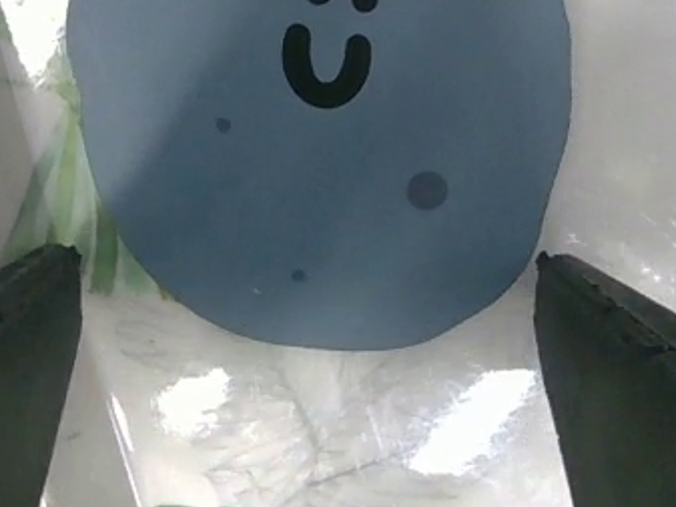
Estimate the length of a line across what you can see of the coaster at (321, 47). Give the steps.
Actual size ~ 8.5 cm
Edge pixels: (69, 28), (556, 165)
Size in pixels = sqrt((556 - 69)**2 + (165 - 28)**2) = 506 px
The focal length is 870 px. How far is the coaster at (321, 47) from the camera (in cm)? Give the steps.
Distance from the camera = focal length * actual size / size in pixels = 870 * 8.5 / 506 = 14.6 cm
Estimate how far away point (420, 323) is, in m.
0.156
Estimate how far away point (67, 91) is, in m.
0.146
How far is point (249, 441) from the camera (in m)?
0.161
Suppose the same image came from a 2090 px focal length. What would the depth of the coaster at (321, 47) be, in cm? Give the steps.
Distance from the camera = focal length * actual size / size in pixels = 2090 * 8.5 / 506 = 35.1 cm
